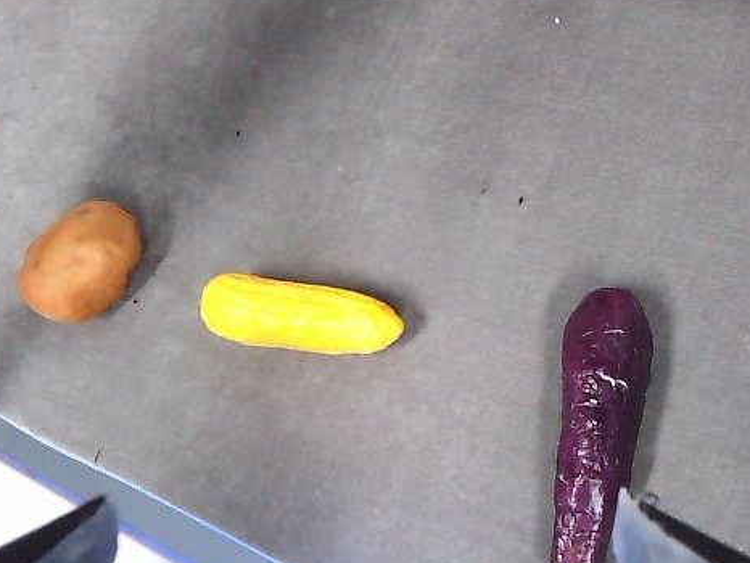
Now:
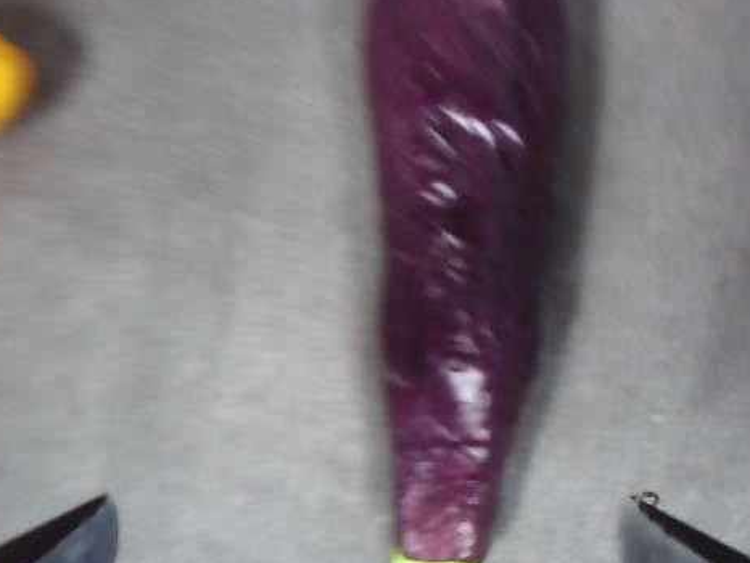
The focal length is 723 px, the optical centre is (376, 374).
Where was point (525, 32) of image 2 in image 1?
[633, 347]
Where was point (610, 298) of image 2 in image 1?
[668, 465]
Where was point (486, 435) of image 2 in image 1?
[601, 510]
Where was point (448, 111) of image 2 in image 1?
[597, 372]
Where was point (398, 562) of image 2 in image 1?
out of view
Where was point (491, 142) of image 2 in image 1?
[614, 386]
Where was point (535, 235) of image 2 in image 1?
[631, 427]
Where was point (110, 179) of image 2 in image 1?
[427, 377]
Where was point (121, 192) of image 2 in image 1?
[431, 383]
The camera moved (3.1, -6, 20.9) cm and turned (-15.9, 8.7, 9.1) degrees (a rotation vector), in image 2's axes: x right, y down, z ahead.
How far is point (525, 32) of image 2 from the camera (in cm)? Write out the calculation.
Match in image 1: (633, 347)
Lens distortion: small
Without the rotation = (633, 347) rotated by (15.9, -8.7, -9.1) degrees = (502, 111)
Disparity in y = 111 − 32 = 79 px
Pixels from centre = 111 − 374 = -263 px
Depth = (focal length × move down − pixels from centre × move ahead) ÷ disparity = (723 × (-6) − (-263) × 20.9) ÷ 79 = (-4338 − (-5496.7)) ÷ 79 = 1158.7 ÷ 79 = 14.7 cm
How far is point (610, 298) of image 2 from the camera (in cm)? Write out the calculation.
Match in image 1: (668, 465)
Lens distortion: small
Without the rotation = (668, 465) rotated by (15.9, -8.7, -9.1) degrees = (544, 227)
Disparity in y = 227 − 298 = -71 px
Pixels from centre = 227 − 374 = -147 px
Depth = (focal length × move down − pixels from centre × move ahead) ÷ disparity = (723 × (-6) − (-147) × 20.9) ÷ (-71) = (-4338 − (-3072.3)) ÷ (-71) = -1265.7 ÷ (-71) = 17.8 cm
